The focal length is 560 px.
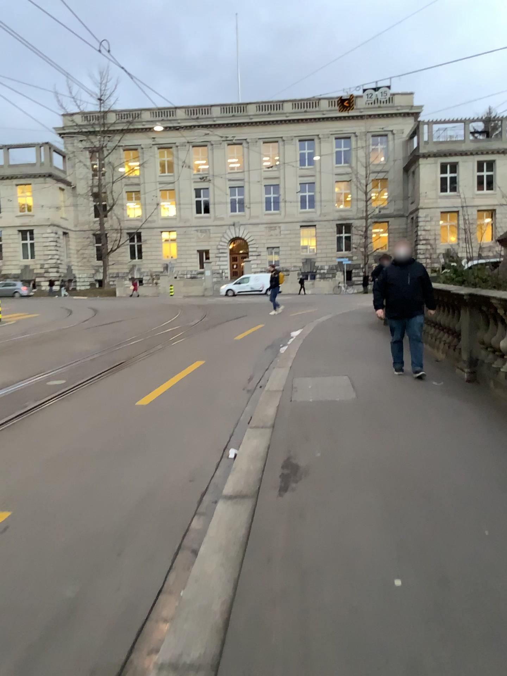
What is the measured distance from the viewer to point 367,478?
379 cm

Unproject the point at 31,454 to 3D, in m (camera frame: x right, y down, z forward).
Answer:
(-1.89, 1.06, 4.78)

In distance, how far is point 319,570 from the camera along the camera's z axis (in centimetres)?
269

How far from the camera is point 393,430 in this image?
15.7 feet

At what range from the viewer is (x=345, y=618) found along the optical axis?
91.3 inches

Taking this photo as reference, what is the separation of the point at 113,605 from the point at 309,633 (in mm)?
984

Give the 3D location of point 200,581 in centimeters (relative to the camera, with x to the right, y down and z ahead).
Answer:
(-25, 123, 274)

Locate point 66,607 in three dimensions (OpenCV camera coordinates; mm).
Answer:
(-880, 1307, 2639)

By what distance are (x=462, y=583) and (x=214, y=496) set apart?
189cm

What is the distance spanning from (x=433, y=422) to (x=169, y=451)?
2354 millimetres

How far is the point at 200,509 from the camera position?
3754 millimetres

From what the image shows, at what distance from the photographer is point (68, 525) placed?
351 centimetres

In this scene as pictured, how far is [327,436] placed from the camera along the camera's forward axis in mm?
4754

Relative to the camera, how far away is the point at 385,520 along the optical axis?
317 centimetres

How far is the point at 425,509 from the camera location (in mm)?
3277

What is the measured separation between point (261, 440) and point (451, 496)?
180 cm
